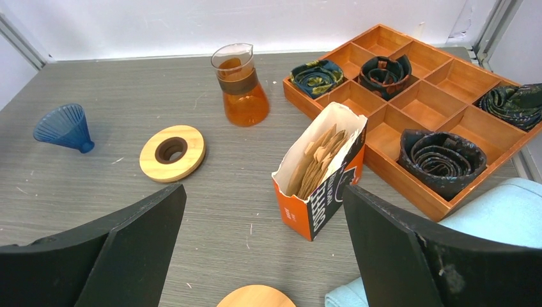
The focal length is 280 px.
Edge to edge, the round wooden collar near [179, 140] spans 117 mm.
The round wooden collar near [179, 140] has a depth from the camera of 506 mm.
